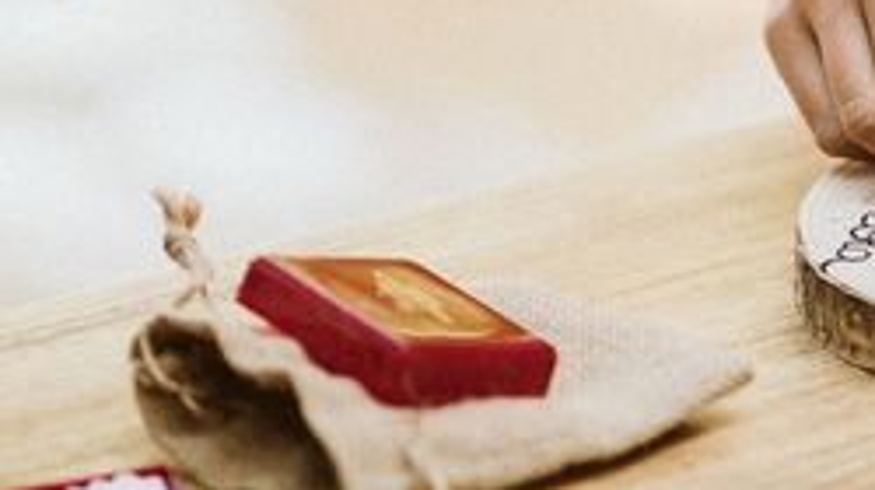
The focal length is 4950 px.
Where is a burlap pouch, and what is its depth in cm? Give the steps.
Pixel: (379, 446)
Edges: (134, 397), (750, 376)
Apparent size = sqrt((750 - 134)^2 + (397 - 376)^2) = 616 px
Real size ≈ 16.5 cm
Depth = focal length * real size / apparent size = 4950 * 16.5 / 616 = 132.6 cm
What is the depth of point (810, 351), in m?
1.41
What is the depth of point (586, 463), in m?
1.33
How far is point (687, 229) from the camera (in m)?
1.50
